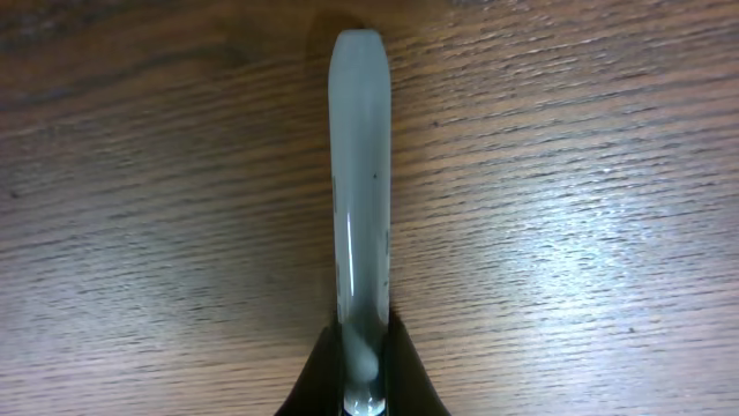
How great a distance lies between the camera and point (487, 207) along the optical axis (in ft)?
0.272

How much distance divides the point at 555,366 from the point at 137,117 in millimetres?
120

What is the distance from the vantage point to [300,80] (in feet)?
0.240

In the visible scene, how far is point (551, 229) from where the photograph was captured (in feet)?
0.277

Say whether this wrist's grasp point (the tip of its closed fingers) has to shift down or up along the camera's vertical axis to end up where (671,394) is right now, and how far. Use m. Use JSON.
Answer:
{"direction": "down", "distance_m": 0.018}

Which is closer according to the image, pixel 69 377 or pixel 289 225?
pixel 289 225

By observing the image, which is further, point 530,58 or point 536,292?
point 536,292

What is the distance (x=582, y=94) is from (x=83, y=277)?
0.124 meters

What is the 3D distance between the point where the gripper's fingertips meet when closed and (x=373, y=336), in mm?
12

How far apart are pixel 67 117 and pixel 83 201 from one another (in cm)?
2.0

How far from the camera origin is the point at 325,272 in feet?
0.300

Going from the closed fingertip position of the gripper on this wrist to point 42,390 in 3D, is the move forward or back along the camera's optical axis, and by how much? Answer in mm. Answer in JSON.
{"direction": "forward", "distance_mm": 19}

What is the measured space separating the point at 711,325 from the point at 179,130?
13.5cm

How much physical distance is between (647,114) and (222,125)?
0.280 feet

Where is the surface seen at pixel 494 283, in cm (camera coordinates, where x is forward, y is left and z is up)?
(9.1, -3.1, -1.9)

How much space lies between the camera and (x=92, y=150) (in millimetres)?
81

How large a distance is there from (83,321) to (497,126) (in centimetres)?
11.7

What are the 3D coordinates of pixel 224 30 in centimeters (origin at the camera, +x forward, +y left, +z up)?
(7.0, 2.7, 3.3)

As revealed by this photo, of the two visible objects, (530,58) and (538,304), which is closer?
(530,58)

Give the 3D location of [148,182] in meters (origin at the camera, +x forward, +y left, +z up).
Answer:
(0.084, 0.049, 0.006)

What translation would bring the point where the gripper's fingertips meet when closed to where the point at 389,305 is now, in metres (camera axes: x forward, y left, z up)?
(0.000, -0.006, 0.010)

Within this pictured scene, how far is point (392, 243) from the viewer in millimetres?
87

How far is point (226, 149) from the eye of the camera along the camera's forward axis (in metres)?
0.080

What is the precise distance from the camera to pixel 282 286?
9.4cm

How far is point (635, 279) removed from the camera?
0.089 meters
